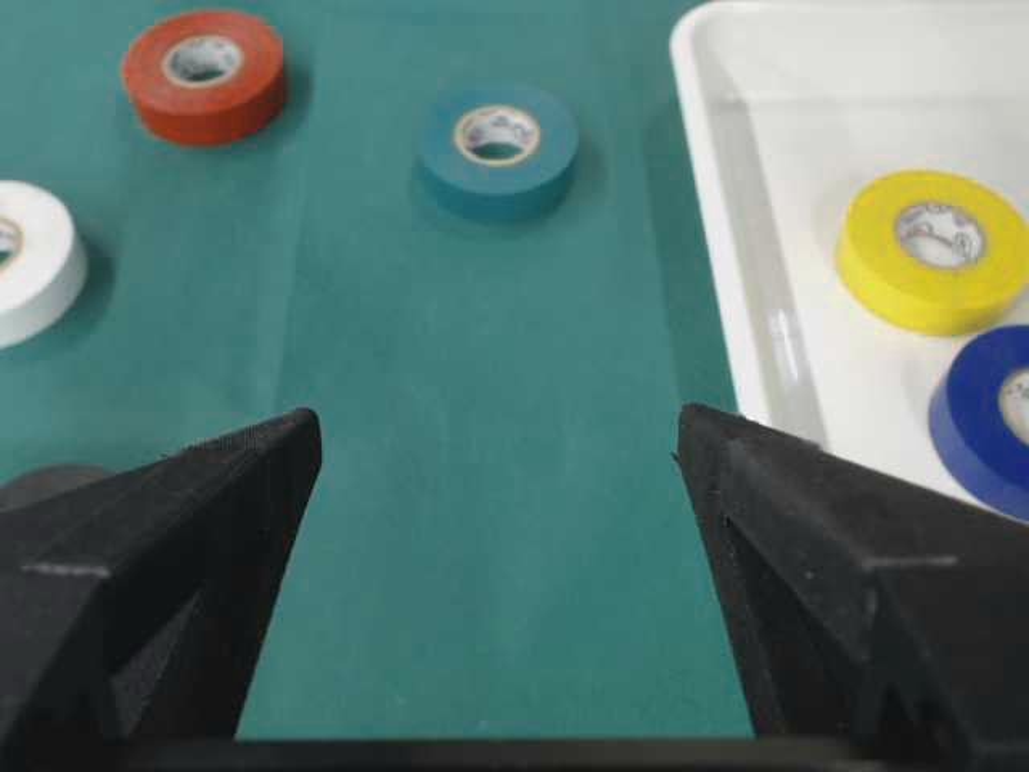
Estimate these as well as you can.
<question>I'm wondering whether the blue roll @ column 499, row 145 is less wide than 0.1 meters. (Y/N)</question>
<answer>Y</answer>
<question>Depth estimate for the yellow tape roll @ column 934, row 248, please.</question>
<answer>43.7 centimeters</answer>
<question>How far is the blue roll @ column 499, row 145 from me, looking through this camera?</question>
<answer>47.4 centimeters</answer>
